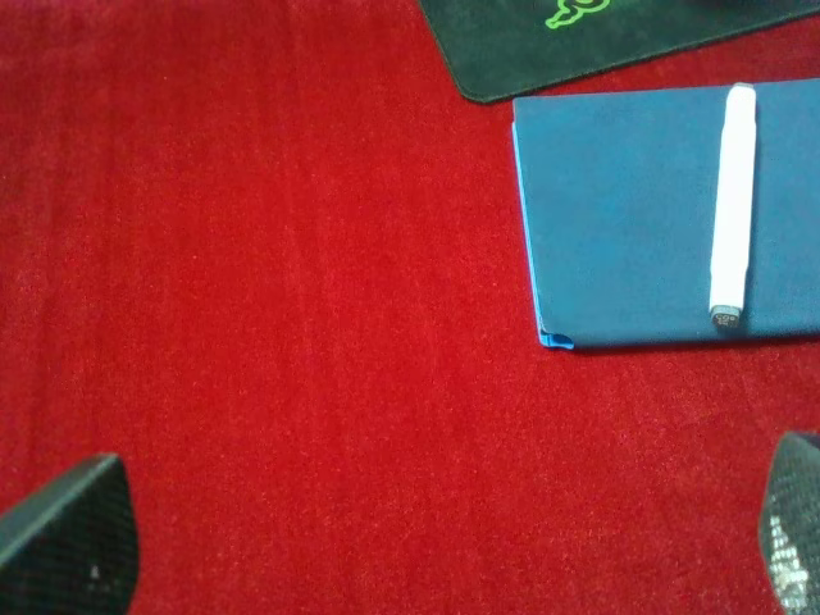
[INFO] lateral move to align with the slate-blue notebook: Right: 107 mm.
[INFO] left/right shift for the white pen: Right: 159 mm.
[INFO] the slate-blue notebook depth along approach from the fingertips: 282 mm.
